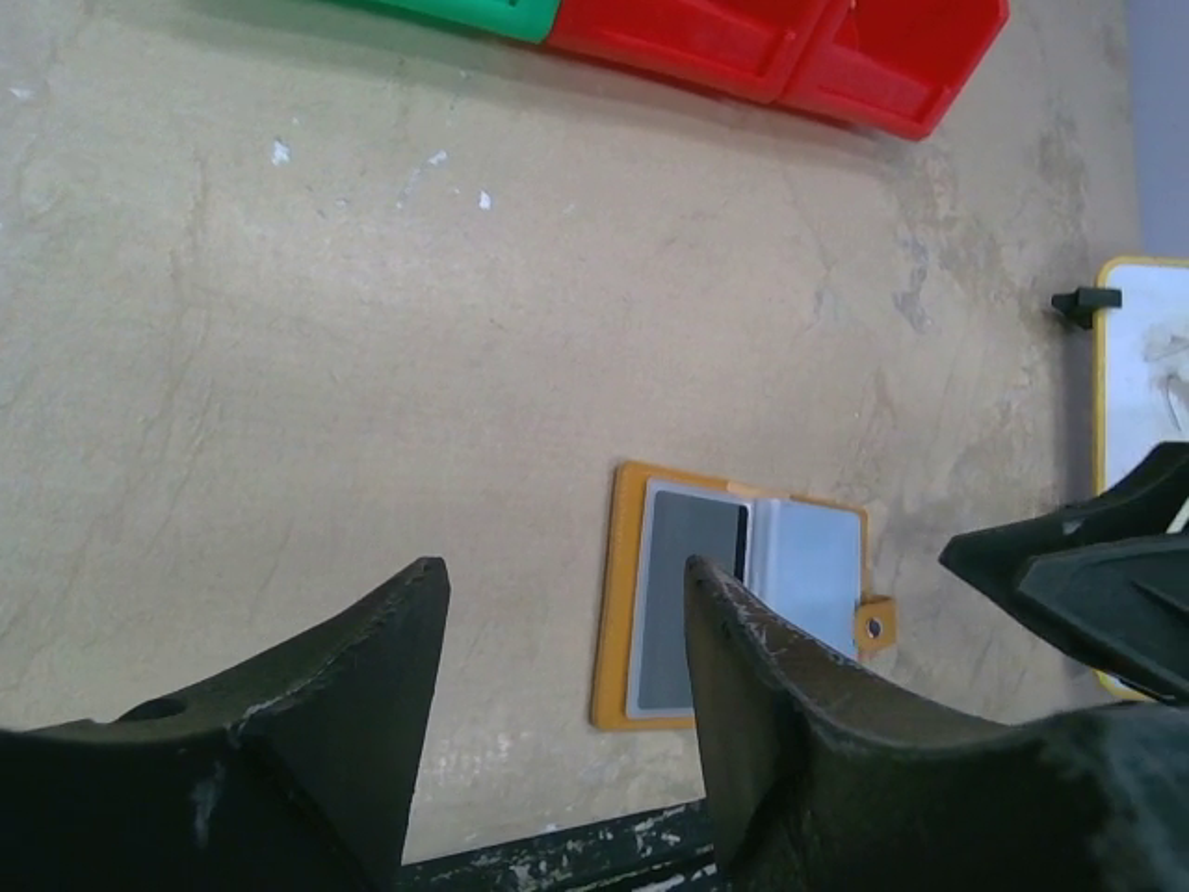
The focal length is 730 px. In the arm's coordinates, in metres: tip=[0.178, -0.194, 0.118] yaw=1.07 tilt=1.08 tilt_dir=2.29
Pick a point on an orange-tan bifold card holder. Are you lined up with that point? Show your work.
Orange-tan bifold card holder: pixel (794, 549)
Going straight down, the gripper lands at: (393, 567)
Gap right in the image ≈ 0.180 m
Gap up in the image ≈ 0.007 m
Image right, in the arm's axes = (cos(yaw), sin(yaw)) = (cos(1.07), sin(1.07)) = (0.480, 0.877)
Image up, in the arm's axes = (-sin(yaw), cos(yaw)) = (-0.877, 0.480)
Move = gap right × image right + gap up × image up = 0.180 × (0.480, 0.877) + 0.007 × (-0.877, 0.480) = (0.080, 0.161) m
Target = tip + move = (0.178, -0.194) + (0.080, 0.161) = (0.258, -0.033) m
Length of the move = √(0.080² + 0.161²) = 0.180 m
Lined up (within 0.02 m)? 0.180 ≥ 0.02, so no
